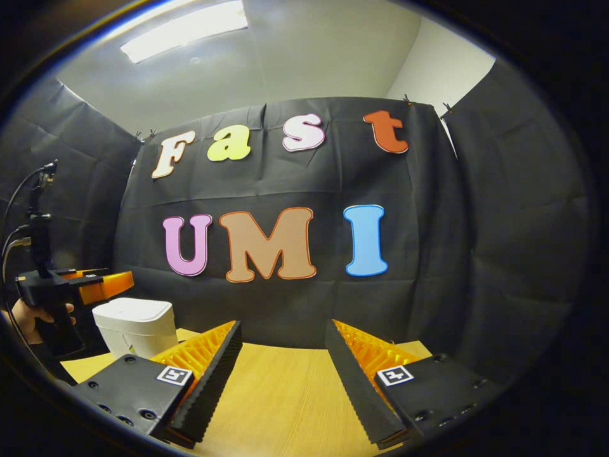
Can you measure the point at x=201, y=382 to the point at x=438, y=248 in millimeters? 829
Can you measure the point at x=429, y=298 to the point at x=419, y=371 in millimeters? 765
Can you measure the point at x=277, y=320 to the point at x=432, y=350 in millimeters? 694
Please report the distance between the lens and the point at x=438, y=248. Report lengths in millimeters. 675
